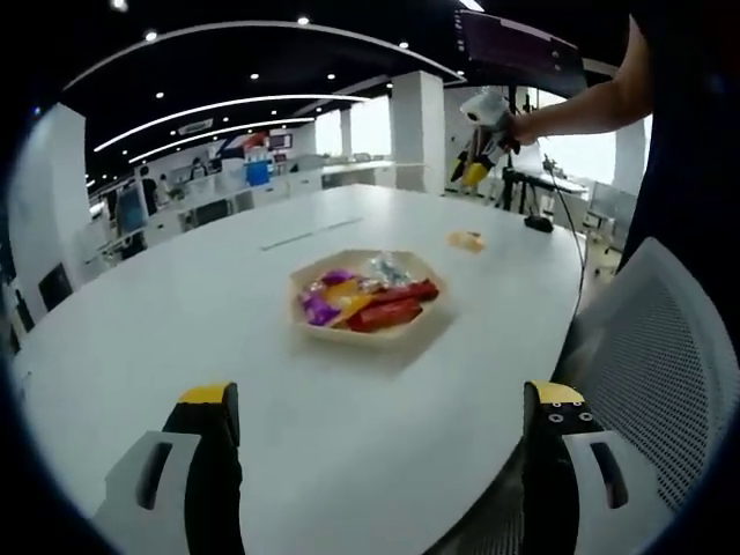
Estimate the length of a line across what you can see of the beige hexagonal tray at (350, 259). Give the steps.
Actual size ≈ 19.9 cm
Edges: (290, 298), (446, 298)
Size in the image = 446 - 290 = 156 px
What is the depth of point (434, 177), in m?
4.320
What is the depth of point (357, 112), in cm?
512.3
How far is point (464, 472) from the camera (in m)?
0.130
